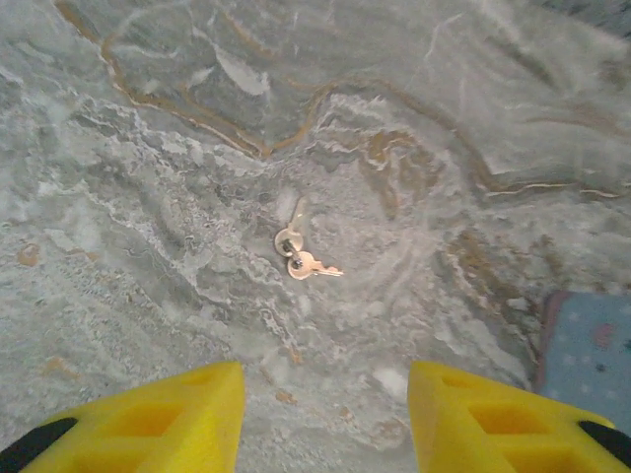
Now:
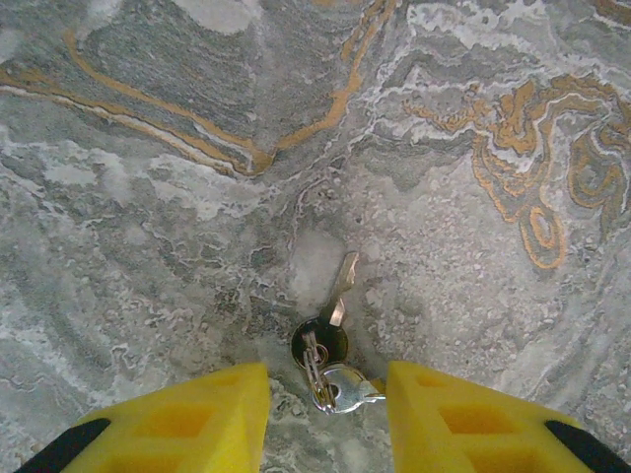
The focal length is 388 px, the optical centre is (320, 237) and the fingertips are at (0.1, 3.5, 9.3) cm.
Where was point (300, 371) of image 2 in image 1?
[279, 256]
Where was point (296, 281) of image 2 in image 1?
[279, 210]
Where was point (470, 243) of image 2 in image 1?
[358, 200]
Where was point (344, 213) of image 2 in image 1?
[302, 180]
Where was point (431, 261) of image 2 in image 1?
[341, 206]
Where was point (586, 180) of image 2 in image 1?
[406, 177]
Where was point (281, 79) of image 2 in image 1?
[276, 117]
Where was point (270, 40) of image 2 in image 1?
[272, 100]
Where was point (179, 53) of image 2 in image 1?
[231, 100]
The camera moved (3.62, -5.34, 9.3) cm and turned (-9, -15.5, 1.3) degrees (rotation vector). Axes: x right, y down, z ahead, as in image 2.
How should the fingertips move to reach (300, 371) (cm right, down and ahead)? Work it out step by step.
Same point in image 1: (279, 256)
Lens distortion: small
Without the rotation = (279, 256) rotated by (9, 15.5, -1.3) degrees = (385, 194)
Shift in y = 194 - 371 = -177 px
Pixels from centre = 194 - 237 = -43 px
Depth = (focal length * move down - pixels from centre * move ahead) / shift = (388 * (-5.34) - (-43) * 9.3) / (-177) = (-2071.92 - (-399.9)) / (-177) = -1672.02 / (-177) = 9.4 cm
Right of the camera = (x - centre x) * depth / focal length = (300 - 320) * 9.4 / 388 = -0.5 cm
Down from the camera = (y - centre y) * depth / focal length = (371 - 237) * 9.4 / 388 = 3.2 cm
Offset = (right, down, depth) - fingertips = (-0.5, 3.2, 9.4) - (0.1, 3.5, 9.3) = (-0.6, -0.3, 0.1) cm
Between the fingers? yes
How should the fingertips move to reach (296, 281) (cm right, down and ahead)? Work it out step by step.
Same point in image 1: (279, 210)
Lens distortion: small
Without the rotation = (279, 210) rotated by (9, 15.5, -1.3) degrees = (384, 146)
Shift in y = 146 - 281 = -135 px
Pixels from centre = 146 - 237 = -91 px
Depth = (focal length * move down - pixels from centre * move ahead) / shift = (388 * (-5.34) - (-91) * 9.3) / (-135) = (-2071.92 - (-846.3)) / (-135) = -1225.62 / (-135) = 9.1 cm
Right of the camera = (x - centre x) * depth / focal length = (296 - 320) * 9.1 / 388 = -0.6 cm
Down from the camera = (y - centre y) * depth / focal length = (281 - 237) * 9.1 / 388 = 1.0 cm
Offset = (right, down, depth) - fingertips = (-0.6, 1.0, 9.1) - (0.1, 3.5, 9.3) = (-0.7, -2.5, -0.2) cm
Between the fingers? no
